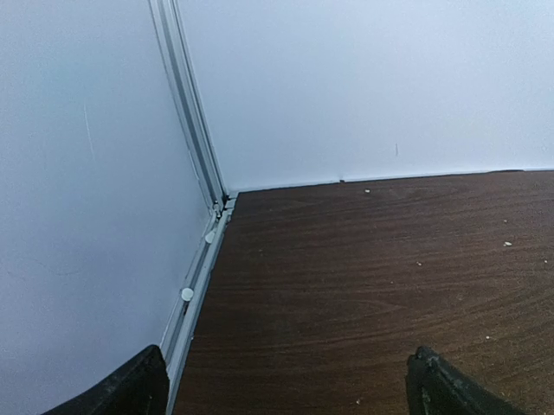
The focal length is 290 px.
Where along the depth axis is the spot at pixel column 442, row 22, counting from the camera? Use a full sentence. Along the camera's viewing axis, the spot at pixel column 442, row 22 is 31.3 cm out.
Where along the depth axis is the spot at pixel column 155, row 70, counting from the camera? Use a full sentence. Along the camera's viewing axis, the spot at pixel column 155, row 70 is 33.0 cm out.
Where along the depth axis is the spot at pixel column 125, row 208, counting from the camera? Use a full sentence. Along the camera's viewing axis, the spot at pixel column 125, row 208 is 27.1 cm out.
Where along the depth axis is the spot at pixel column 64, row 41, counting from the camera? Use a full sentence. Along the camera's viewing axis, the spot at pixel column 64, row 41 is 17.1 cm out.
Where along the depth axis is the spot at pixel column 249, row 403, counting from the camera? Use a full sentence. Along the camera's viewing axis, the spot at pixel column 249, row 403 is 19.7 cm out.
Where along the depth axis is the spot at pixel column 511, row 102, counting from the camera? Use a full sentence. Along the camera's viewing axis, the spot at pixel column 511, row 102 is 36.1 cm out.
